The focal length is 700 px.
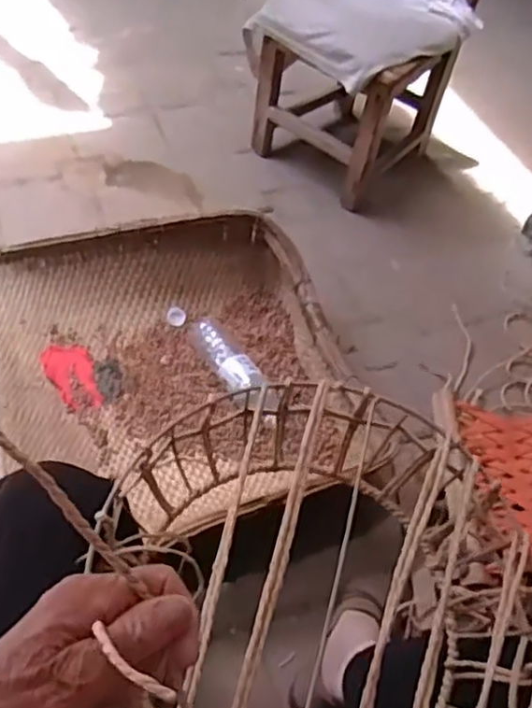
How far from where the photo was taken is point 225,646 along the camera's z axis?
91.0cm

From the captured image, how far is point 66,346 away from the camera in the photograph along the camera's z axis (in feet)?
3.912

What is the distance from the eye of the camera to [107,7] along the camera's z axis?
6.782 feet

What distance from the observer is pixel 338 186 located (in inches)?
63.84

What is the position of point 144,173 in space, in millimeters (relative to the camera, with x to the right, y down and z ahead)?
(-283, -413, 1639)

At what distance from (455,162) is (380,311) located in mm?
598

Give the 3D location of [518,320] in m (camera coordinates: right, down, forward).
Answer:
(0.502, -0.062, 1.437)

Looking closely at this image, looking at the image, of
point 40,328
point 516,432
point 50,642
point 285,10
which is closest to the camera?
point 50,642

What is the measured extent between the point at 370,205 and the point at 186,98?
2.355 ft

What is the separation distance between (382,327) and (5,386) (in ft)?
2.355

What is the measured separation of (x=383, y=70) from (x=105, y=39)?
37.34 inches

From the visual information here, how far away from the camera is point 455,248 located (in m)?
1.554

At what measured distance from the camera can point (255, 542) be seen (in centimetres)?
110.7

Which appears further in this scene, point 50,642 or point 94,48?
point 94,48

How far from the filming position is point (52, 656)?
279mm

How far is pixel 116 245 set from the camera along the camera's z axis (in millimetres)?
1247

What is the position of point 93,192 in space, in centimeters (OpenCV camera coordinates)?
(-37.7, -34.8, 153.9)

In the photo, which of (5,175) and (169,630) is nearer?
(169,630)

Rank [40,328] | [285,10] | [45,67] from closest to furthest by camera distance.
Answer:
1. [40,328]
2. [285,10]
3. [45,67]

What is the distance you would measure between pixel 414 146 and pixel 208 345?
864mm

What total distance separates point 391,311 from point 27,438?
75.6cm

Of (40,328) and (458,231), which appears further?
(458,231)

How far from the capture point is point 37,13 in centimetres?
205.1
